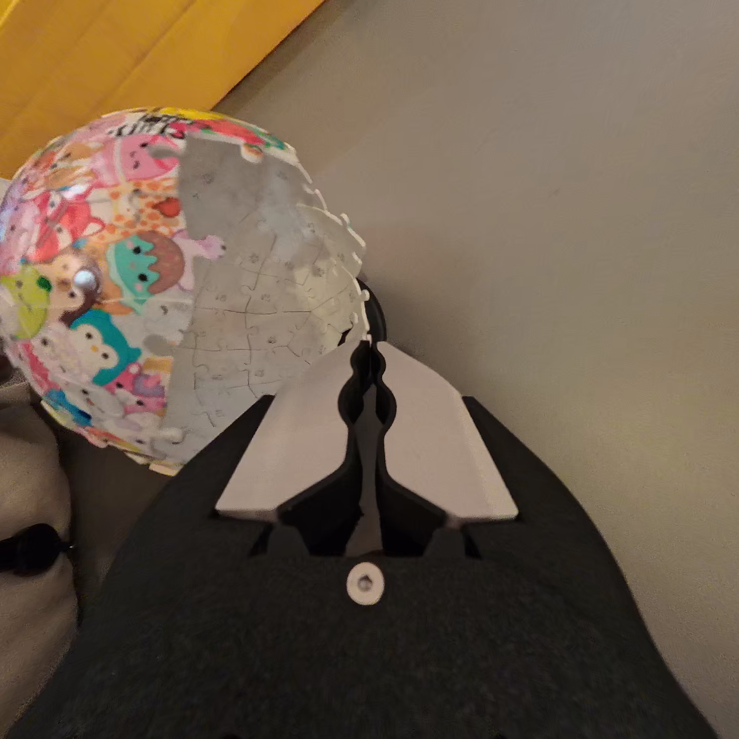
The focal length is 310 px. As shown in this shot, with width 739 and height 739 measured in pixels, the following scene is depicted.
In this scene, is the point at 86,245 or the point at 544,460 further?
the point at 544,460

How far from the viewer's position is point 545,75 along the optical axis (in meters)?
0.161

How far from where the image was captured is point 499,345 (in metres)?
0.154

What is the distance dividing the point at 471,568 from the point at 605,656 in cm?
1.9

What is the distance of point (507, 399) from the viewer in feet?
0.493

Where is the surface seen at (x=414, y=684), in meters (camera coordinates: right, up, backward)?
(0.006, -0.040, -0.040)

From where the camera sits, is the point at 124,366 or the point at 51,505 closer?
the point at 124,366

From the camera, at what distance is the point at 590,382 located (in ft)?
0.455

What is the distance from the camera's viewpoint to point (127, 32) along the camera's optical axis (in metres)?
0.194

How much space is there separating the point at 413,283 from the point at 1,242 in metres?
0.152

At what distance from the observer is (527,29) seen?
0.167 meters

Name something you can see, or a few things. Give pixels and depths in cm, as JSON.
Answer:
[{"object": "ball", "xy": [100, 280], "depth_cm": 6.5}]

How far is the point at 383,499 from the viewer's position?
74mm

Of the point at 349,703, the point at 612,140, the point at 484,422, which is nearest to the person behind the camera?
the point at 349,703

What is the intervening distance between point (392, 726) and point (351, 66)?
0.299 metres

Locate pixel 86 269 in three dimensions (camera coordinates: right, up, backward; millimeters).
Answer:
(-60, 21, -65)

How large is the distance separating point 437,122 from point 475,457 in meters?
0.196

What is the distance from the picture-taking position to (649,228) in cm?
13.7
